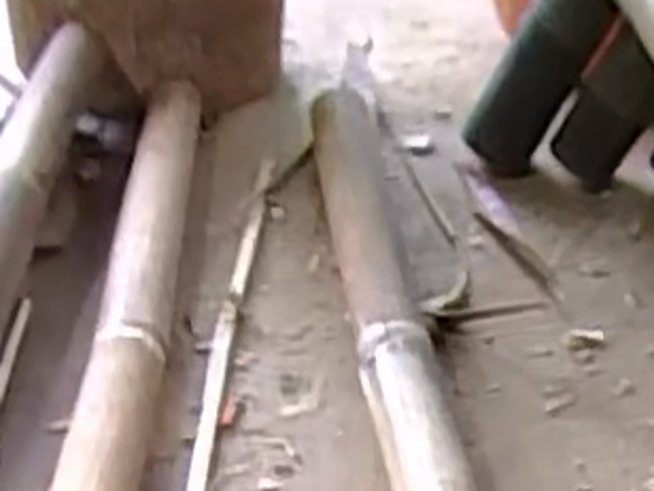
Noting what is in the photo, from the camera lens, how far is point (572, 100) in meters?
1.20

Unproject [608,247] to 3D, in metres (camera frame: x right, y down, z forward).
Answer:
(0.238, 0.001, 1.129)

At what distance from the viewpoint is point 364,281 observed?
3.542ft

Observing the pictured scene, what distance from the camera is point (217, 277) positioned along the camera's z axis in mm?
1091

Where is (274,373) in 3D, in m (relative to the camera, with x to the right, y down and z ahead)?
(-0.036, 0.093, 1.006)

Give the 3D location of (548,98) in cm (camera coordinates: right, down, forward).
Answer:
(20.0, -13.3, 121.5)

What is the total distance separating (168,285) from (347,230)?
0.511 feet

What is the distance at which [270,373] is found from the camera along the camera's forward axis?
100.7 centimetres

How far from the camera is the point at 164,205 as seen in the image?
3.723 feet

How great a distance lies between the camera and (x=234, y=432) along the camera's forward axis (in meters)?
0.95

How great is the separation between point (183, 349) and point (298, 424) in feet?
0.36

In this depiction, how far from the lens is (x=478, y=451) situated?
93.2 cm

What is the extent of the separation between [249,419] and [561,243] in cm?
32.5

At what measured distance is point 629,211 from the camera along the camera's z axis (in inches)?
46.26

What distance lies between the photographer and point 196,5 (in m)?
1.39

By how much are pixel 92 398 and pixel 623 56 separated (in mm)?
523

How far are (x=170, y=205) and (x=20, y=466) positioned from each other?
0.29m
